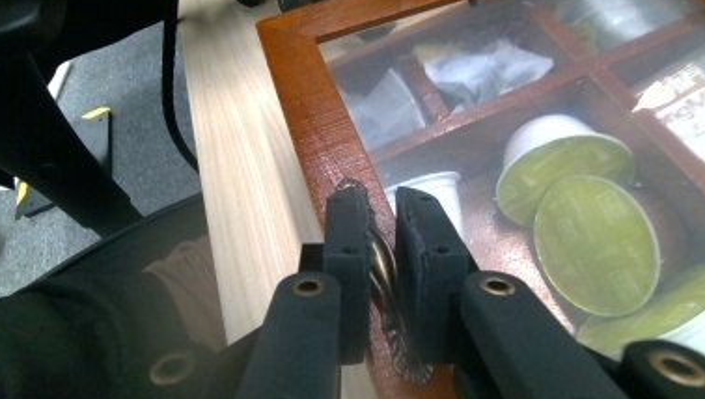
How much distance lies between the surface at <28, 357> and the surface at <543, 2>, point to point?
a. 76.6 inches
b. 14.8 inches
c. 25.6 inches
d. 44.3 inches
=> b.
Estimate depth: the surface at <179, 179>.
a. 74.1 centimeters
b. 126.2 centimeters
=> b.
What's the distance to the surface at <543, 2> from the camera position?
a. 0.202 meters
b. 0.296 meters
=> a.
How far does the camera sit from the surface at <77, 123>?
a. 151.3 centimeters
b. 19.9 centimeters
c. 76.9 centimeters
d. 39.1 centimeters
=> a.
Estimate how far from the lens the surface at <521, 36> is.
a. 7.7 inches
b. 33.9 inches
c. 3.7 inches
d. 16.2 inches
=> a.
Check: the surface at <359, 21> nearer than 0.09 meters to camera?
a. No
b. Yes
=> a.
